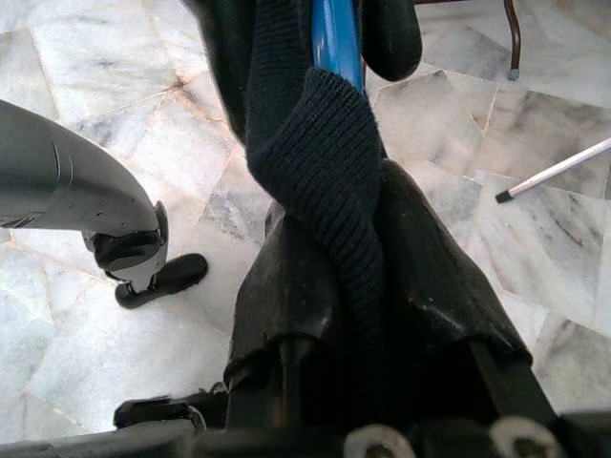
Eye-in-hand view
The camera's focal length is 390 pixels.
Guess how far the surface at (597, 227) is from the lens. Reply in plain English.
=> The camera is 959 millimetres from the surface at (597, 227).
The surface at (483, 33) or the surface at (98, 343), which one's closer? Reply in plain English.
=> the surface at (98, 343)
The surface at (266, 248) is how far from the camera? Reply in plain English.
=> Its depth is about 66 millimetres.
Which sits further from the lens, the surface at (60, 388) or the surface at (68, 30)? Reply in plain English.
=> The surface at (68, 30) is deeper.
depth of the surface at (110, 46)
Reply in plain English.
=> The depth is 1044 millimetres.
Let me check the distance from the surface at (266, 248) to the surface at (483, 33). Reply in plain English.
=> 1374 millimetres
